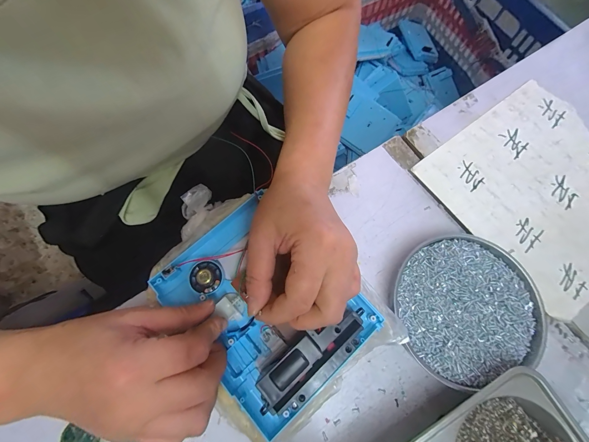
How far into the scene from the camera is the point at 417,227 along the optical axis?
0.996 ft

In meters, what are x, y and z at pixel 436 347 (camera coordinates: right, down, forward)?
(0.129, 0.115, 0.249)

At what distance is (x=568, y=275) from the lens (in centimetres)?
27.9

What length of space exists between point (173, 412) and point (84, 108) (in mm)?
196

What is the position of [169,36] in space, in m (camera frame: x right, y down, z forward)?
(-0.081, -0.119, 0.177)

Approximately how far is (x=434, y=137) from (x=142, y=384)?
364 millimetres

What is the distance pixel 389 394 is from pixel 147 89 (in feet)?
1.055

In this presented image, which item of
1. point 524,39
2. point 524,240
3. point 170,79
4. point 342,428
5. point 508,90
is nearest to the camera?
point 170,79

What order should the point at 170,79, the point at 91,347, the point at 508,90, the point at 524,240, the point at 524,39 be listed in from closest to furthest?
the point at 91,347, the point at 170,79, the point at 524,240, the point at 508,90, the point at 524,39

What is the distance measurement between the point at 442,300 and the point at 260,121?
322 mm

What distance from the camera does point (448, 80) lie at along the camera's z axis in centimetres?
107.8

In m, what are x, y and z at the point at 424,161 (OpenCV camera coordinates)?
(0.151, -0.069, 0.316)

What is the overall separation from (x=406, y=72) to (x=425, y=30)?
27.3cm

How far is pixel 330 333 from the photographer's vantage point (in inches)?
8.63

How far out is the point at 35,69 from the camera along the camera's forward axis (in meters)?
0.146

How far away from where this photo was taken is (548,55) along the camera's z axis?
14.36 inches

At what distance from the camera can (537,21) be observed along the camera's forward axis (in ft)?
2.524

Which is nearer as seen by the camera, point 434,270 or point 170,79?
point 170,79

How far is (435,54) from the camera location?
3.359 ft

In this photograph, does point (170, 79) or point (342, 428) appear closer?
point (170, 79)

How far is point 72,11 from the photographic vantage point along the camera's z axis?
0.146 metres

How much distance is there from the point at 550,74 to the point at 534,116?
77 millimetres

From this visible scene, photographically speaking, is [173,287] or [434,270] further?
[434,270]
